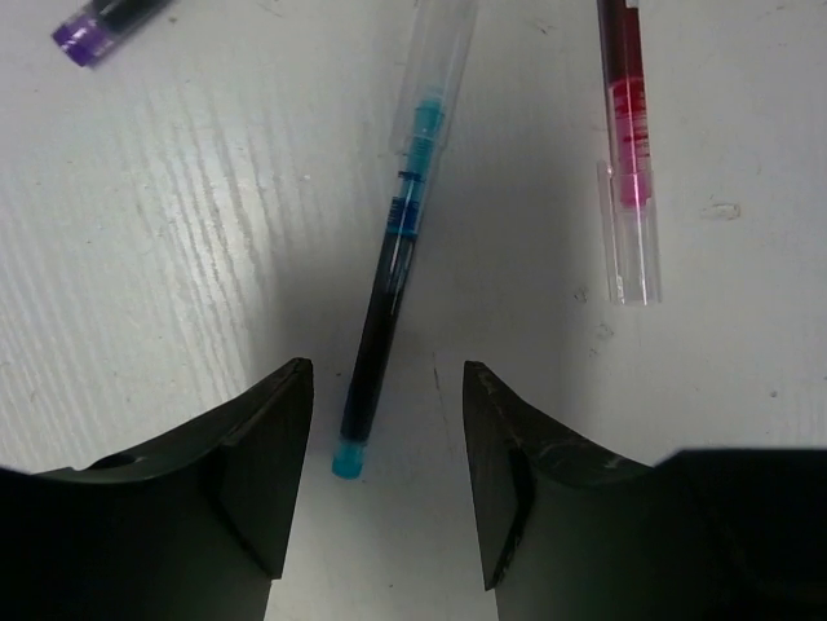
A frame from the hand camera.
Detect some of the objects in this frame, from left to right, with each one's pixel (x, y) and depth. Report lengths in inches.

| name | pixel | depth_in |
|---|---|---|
| blue pen | [443, 30] | 5.5 |
| pink pen | [628, 207] | 6.1 |

